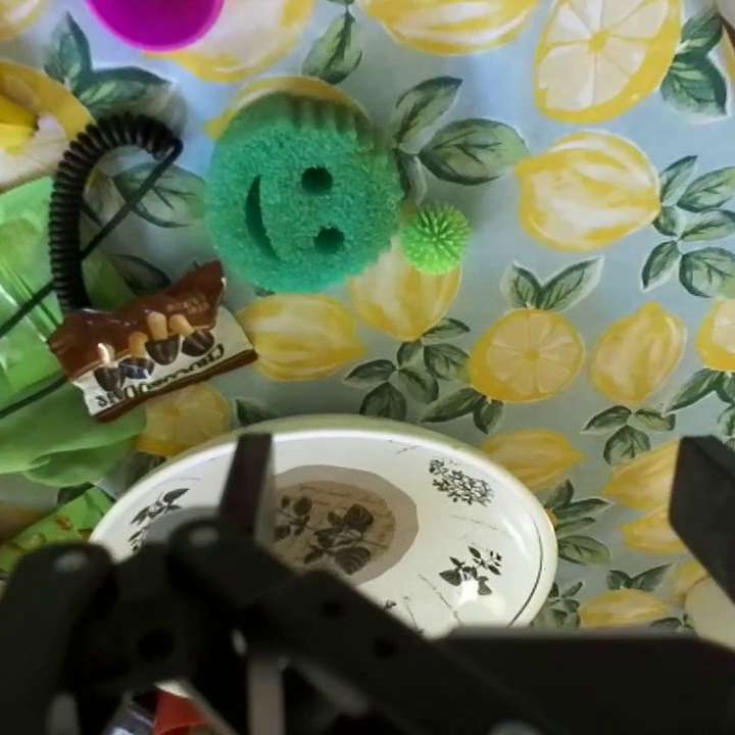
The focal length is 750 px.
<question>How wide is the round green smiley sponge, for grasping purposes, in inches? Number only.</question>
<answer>3.8</answer>
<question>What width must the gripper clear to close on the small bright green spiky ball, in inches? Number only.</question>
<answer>1.5</answer>
